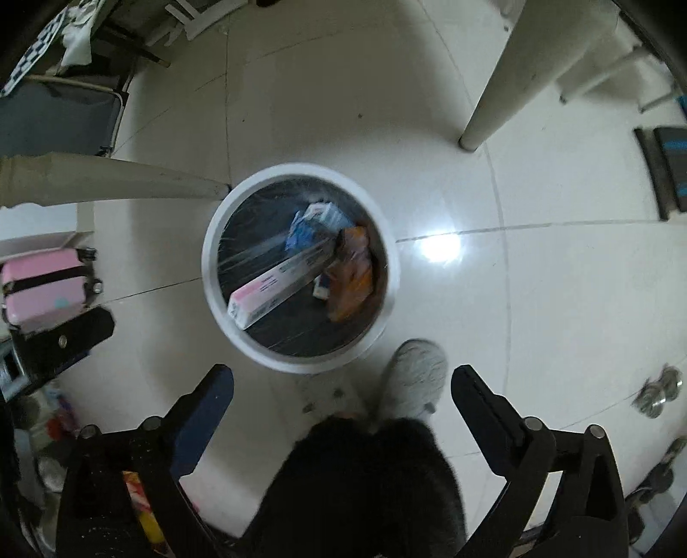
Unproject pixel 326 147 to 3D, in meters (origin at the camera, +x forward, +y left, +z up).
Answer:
(0.479, 0.032, 0.294)

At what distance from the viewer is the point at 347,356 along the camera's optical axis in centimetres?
27.9

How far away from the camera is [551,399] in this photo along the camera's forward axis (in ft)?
1.609

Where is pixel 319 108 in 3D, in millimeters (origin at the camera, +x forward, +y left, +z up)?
(463, 49, 391)

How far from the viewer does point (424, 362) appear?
0.481 metres

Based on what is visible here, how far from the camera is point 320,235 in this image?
0.427 metres

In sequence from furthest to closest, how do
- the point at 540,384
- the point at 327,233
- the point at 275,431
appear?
the point at 275,431 → the point at 540,384 → the point at 327,233

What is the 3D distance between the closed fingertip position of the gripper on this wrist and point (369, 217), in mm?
157

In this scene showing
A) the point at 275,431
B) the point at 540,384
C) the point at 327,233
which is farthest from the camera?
the point at 275,431

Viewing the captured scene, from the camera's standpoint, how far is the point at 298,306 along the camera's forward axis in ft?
1.459

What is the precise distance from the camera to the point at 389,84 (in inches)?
16.65

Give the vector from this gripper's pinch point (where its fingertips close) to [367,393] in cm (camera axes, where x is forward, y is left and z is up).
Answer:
(44.0, -5.8, -19.8)

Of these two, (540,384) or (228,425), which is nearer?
(540,384)

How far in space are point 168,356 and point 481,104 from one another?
0.975m

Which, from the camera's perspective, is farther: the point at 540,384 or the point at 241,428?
the point at 241,428

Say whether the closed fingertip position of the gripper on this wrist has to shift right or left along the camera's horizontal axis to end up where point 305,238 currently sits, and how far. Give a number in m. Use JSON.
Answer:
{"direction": "left", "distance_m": 0.063}

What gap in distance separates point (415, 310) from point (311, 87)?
1.773ft

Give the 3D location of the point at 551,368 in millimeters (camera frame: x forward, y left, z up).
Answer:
(475, -515, -189)

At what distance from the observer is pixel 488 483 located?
1.914ft

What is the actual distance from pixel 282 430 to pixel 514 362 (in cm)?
62.1

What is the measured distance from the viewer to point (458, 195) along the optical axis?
449 mm

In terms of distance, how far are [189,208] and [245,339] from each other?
0.444 meters

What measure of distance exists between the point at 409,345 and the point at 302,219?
1.027ft

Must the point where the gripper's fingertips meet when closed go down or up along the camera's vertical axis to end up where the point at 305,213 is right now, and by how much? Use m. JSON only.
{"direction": "up", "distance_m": 0.159}

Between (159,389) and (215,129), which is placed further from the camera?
(159,389)

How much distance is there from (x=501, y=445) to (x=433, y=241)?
459mm

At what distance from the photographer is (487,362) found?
19.89 inches
